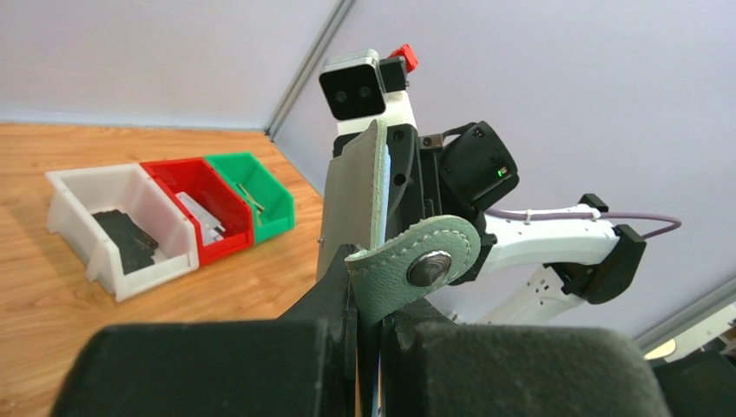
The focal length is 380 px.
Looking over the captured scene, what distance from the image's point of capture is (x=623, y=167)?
73.2 centimetres

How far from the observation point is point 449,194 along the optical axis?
0.330 meters

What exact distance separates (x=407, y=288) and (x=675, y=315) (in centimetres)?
88.8

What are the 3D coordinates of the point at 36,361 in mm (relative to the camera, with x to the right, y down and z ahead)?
(-353, 156, 387)

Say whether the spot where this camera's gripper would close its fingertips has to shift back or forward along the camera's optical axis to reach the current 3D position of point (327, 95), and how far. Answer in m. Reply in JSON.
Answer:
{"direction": "forward", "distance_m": 0.116}

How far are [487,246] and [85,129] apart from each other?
0.714m

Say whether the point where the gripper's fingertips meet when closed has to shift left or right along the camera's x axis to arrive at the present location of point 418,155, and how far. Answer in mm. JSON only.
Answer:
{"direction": "right", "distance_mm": 30}

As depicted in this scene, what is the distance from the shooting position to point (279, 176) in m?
0.934

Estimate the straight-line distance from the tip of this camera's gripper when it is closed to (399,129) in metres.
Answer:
0.123

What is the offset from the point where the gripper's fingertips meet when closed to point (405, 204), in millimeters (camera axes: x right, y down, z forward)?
(21, -23, 91)

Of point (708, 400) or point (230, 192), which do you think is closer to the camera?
point (230, 192)

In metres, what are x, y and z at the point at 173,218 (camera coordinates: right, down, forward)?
(-0.295, 0.009, 0.544)

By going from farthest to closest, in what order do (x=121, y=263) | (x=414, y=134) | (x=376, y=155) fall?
(x=121, y=263) > (x=414, y=134) > (x=376, y=155)

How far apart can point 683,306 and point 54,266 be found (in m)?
1.044

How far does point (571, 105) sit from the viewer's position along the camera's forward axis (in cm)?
75.7

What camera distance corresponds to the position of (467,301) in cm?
94.5

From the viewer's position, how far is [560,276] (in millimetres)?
509

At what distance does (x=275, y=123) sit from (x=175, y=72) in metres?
0.366

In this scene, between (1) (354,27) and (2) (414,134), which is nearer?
(2) (414,134)

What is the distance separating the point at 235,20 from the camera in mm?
762

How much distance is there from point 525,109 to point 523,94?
0.103 feet

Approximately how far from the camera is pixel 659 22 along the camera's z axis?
2.192 feet

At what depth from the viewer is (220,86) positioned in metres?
0.861

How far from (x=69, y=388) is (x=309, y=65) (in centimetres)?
107.7

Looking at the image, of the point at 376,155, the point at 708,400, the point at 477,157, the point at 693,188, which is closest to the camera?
the point at 376,155

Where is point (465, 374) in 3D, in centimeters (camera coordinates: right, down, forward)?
(0.8, 1.4, 3.2)

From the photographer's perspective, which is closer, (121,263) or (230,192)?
(121,263)
